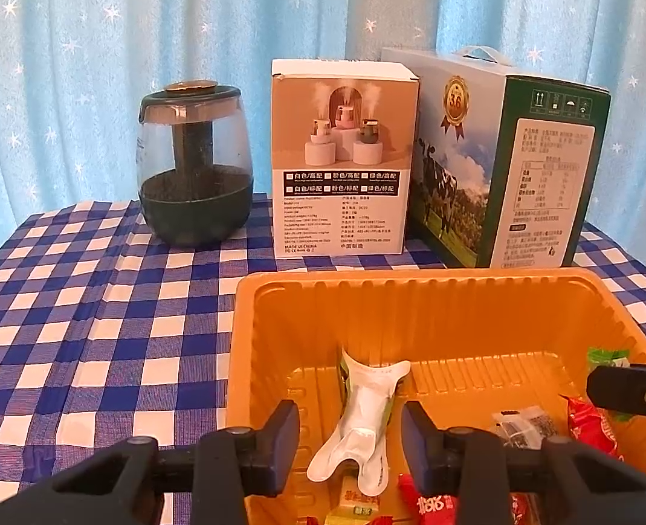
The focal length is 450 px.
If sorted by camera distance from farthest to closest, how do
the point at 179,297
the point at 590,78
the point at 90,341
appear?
the point at 590,78, the point at 179,297, the point at 90,341

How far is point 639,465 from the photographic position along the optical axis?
22.1 cm

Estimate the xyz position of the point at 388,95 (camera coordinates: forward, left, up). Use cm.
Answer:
(38.8, -5.8, 15.2)

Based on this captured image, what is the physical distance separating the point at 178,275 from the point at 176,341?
0.332 feet

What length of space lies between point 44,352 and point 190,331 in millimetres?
131

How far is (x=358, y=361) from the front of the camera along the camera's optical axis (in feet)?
1.042

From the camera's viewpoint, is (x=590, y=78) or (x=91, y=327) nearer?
(x=91, y=327)

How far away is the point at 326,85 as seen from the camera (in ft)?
1.246

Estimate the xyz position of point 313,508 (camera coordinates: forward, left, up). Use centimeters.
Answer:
(22.3, 0.7, -13.5)

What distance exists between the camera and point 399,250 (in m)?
0.470

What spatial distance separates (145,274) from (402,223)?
26.4 centimetres

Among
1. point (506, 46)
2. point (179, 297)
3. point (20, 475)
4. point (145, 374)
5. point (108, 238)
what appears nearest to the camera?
point (20, 475)

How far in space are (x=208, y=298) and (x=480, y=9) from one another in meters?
0.595

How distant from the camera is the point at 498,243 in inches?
15.31

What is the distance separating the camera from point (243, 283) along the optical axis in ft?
0.950

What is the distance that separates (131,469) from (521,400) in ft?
0.939

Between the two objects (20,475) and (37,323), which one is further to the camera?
(37,323)

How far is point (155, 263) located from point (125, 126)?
40.7cm

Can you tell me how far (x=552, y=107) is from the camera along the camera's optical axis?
0.330 meters

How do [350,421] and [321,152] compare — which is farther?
[321,152]

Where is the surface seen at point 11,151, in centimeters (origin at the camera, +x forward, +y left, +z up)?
(73.6, 63.2, 23.8)

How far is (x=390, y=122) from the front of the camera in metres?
0.401

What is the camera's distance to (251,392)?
21.6cm
